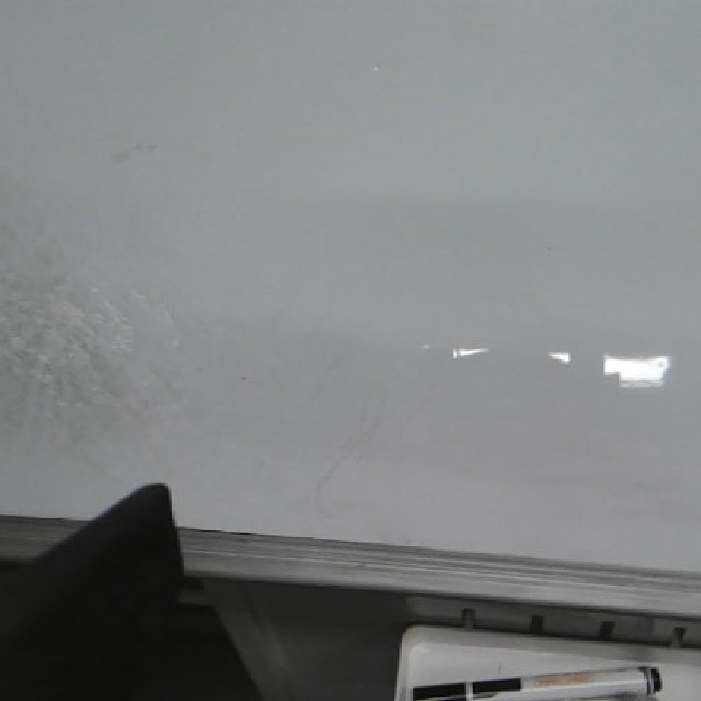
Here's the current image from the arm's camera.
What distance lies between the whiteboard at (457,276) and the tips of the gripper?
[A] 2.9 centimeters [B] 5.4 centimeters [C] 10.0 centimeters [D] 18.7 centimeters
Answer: D
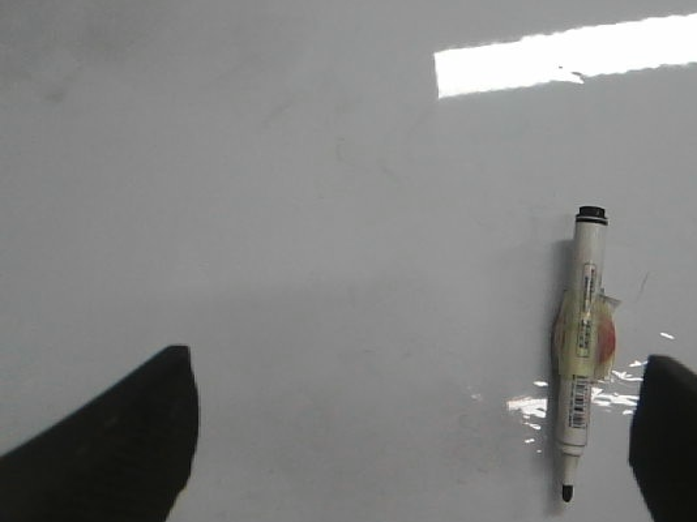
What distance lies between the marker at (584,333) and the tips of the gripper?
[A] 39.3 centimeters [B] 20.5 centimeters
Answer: B
